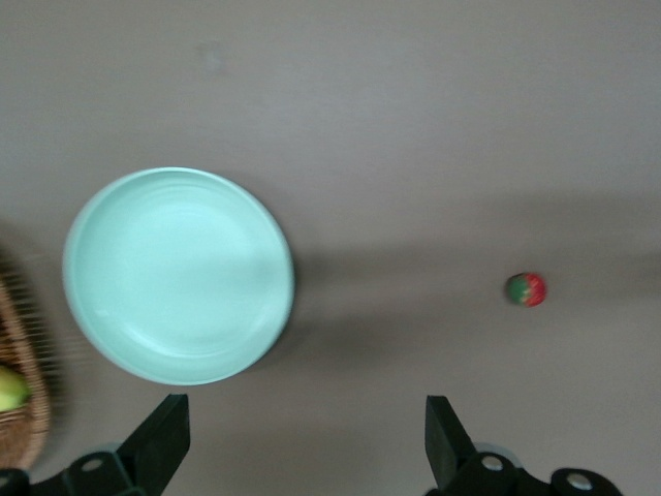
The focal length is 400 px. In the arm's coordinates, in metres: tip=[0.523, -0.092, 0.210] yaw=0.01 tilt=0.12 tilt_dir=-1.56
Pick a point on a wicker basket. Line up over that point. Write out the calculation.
Wicker basket: at (24, 426)
Where the gripper would land: (322, 271)
Gap right in the picture ≈ -0.287 m
Gap up in the picture ≈ -0.140 m
Picture right, in the arm's axes = (cos(yaw), sin(yaw)) = (cos(0.01), sin(0.01)) = (1.000, 0.010)
Picture up, in the arm's axes = (-sin(yaw), cos(yaw)) = (-0.010, 1.000)
Move = gap right · picture right + gap up · picture up = -0.287 · (1.000, 0.010) + (-0.140) · (-0.010, 1.000) = (-0.286, -0.143) m
Target = tip + move = (0.523, -0.092) + (-0.286, -0.143) = (0.237, -0.235) m
Length of the move = √((-0.286)² + (-0.143)²) = 0.320 m
Lined up before moving (within 0.02 m)? 0.320 ≥ 0.02, so no
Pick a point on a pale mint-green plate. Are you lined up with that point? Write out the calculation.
Pale mint-green plate: at (180, 269)
Where the gripper would land: (322, 271)
Gap right in the picture ≈ -0.133 m
Gap up in the picture ≈ 0.005 m
Picture right, in the arm's axes = (cos(yaw), sin(yaw)) = (cos(0.01), sin(0.01)) = (1.000, 0.010)
Picture up, in the arm's axes = (-sin(yaw), cos(yaw)) = (-0.010, 1.000)
Move = gap right · picture right + gap up · picture up = -0.133 · (1.000, 0.010) + 0.005 · (-0.010, 1.000) = (-0.133, 0.004) m
Target = tip + move = (0.523, -0.092) + (-0.133, 0.004) = (0.390, -0.088) m
Length of the move = √((-0.133)² + 0.004²) = 0.133 m
Lined up (within 0.02 m)? 0.133 ≥ 0.02, so no
